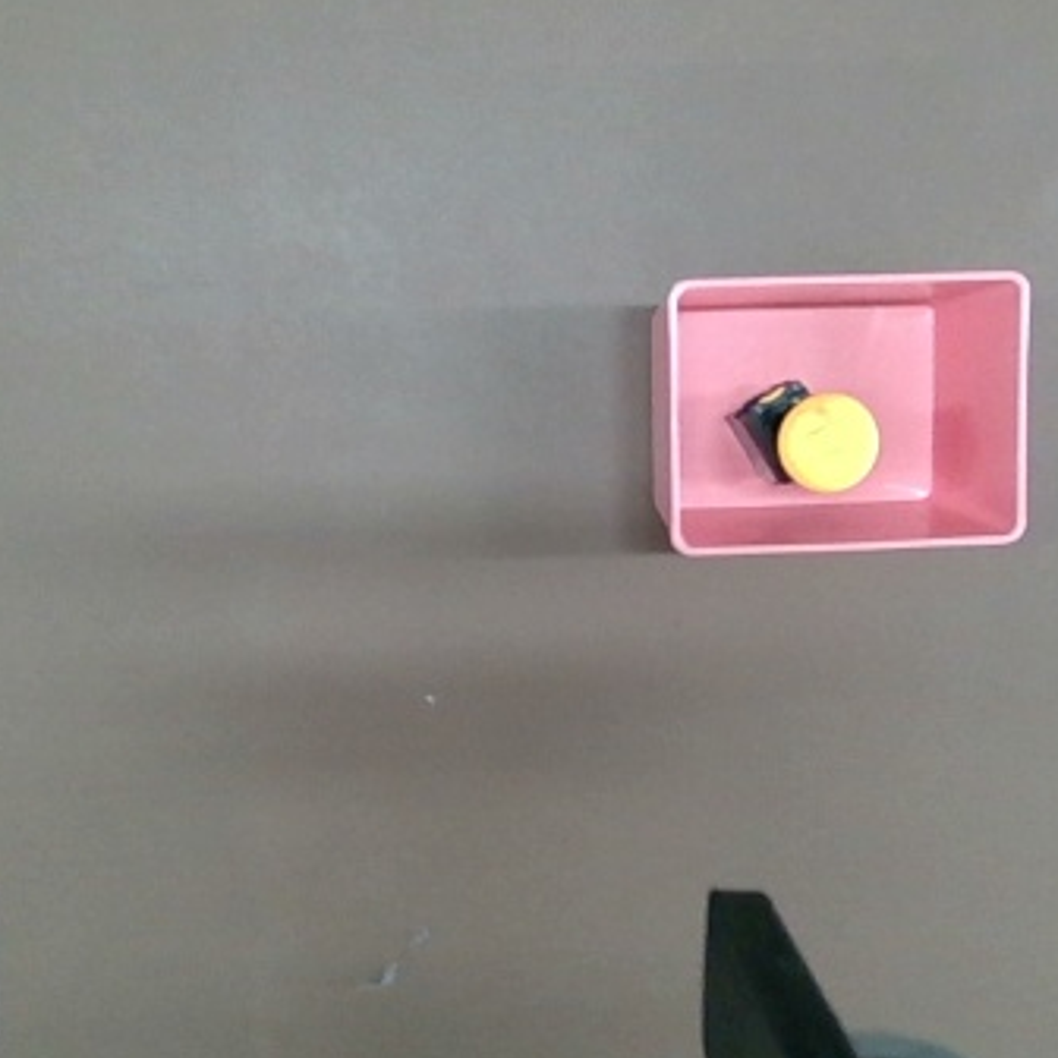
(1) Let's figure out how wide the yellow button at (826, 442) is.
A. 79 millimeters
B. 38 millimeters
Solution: B
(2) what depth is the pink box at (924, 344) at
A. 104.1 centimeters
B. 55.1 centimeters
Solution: B
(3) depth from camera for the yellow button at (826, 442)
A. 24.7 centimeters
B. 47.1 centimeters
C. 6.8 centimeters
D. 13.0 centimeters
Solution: B
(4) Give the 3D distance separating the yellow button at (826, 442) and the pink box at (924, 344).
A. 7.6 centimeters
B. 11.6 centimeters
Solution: B
